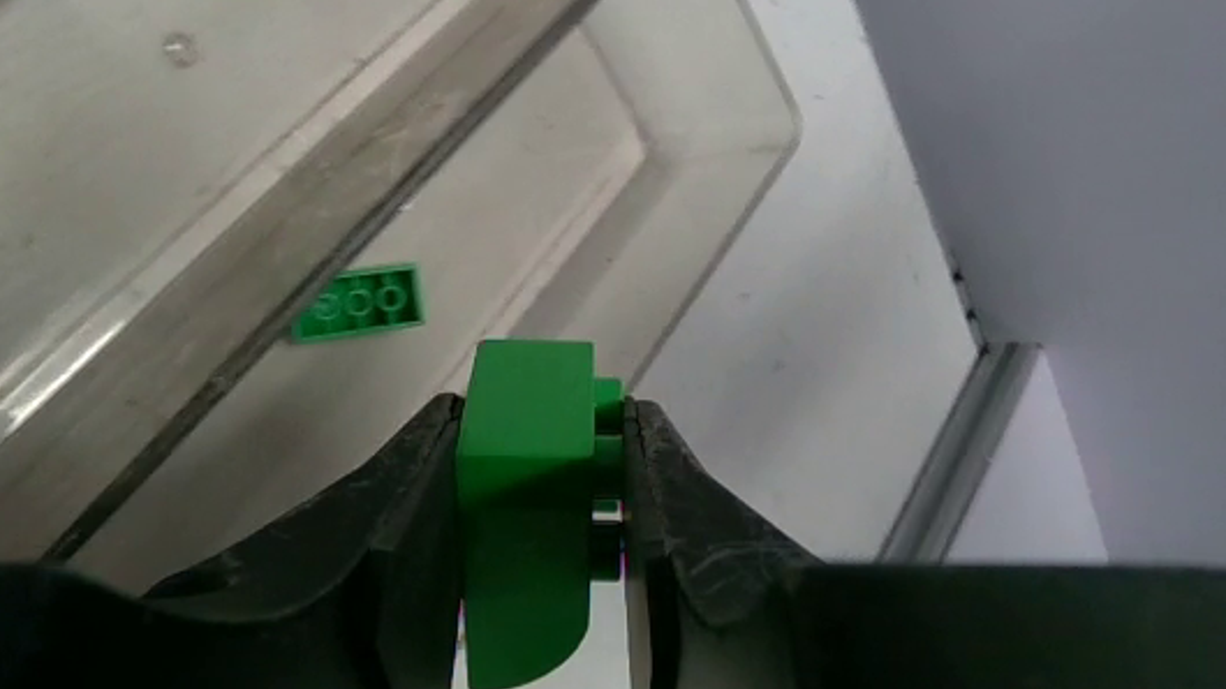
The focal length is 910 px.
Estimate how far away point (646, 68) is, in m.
0.292
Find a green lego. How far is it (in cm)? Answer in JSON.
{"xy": [537, 463], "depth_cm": 12.3}
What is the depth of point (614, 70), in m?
0.300
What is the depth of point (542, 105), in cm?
28.2
